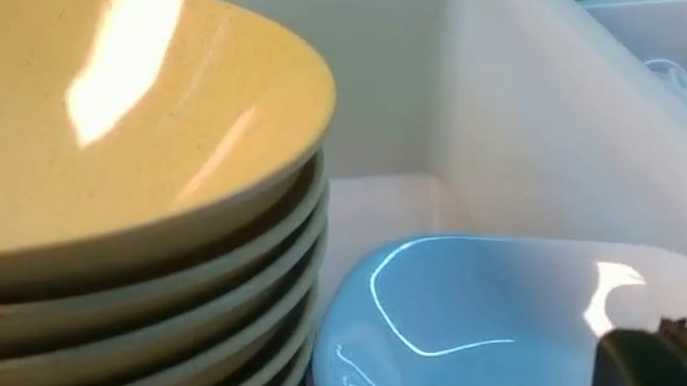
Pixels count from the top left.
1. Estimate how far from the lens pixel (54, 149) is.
0.41 meters
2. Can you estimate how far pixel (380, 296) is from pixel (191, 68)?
0.10 meters
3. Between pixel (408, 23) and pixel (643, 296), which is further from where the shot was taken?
pixel (408, 23)
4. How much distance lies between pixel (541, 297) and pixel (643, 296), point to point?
0.03 meters
